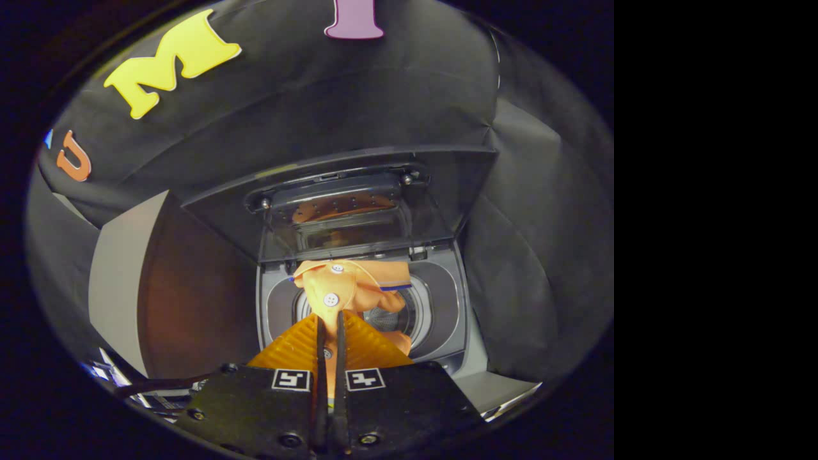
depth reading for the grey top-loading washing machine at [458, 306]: 245 millimetres.
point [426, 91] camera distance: 348 millimetres.
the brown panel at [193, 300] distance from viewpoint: 266 millimetres.
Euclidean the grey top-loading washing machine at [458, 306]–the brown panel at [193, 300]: 425 millimetres.
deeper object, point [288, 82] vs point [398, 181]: Point [288, 82].
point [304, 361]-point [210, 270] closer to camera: Point [304, 361].
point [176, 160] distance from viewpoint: 544 millimetres.
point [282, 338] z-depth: 103 millimetres.
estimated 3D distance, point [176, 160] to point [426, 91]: 784 millimetres.
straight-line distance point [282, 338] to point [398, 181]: 189 millimetres.
